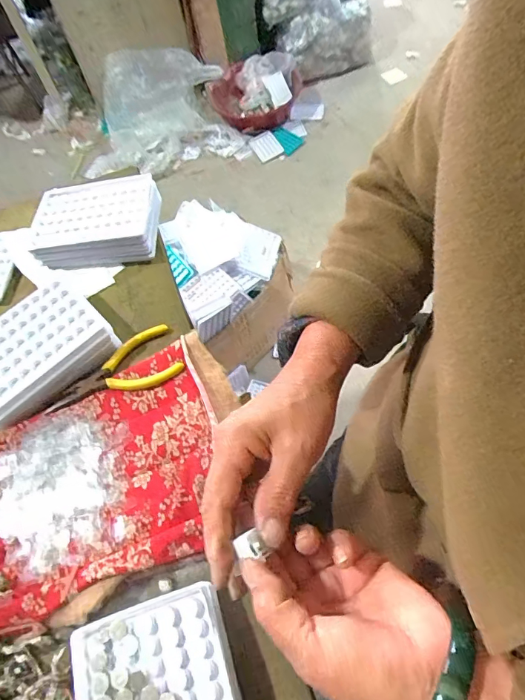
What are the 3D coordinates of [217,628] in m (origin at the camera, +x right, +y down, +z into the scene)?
(-0.029, 0.181, 0.276)

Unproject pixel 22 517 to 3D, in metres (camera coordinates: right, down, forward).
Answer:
(-0.182, 0.128, 0.323)

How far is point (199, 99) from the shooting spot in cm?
170.4

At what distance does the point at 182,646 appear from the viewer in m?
0.272

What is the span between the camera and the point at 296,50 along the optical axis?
1.653 metres

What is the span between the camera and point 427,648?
207 mm

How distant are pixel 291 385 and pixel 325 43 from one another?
5.964 ft

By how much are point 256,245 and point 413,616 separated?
2.664ft

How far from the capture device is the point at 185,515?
31.7cm

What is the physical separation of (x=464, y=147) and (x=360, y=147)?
5.205ft

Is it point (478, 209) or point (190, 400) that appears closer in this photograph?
point (478, 209)

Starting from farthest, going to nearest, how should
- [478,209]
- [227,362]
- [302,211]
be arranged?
1. [302,211]
2. [227,362]
3. [478,209]

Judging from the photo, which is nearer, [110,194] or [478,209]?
[478,209]

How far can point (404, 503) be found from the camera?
0.346 meters

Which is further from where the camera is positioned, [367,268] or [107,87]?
[107,87]

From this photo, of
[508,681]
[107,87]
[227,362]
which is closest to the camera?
[508,681]

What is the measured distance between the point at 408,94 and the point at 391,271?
1.682m

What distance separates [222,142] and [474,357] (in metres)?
1.637

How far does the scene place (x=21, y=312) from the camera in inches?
15.63

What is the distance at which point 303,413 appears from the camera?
0.267 metres

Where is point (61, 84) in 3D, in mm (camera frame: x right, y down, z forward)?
(-849, -1126, 1798)

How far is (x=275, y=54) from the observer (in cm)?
164.7

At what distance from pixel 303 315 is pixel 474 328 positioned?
0.516 feet
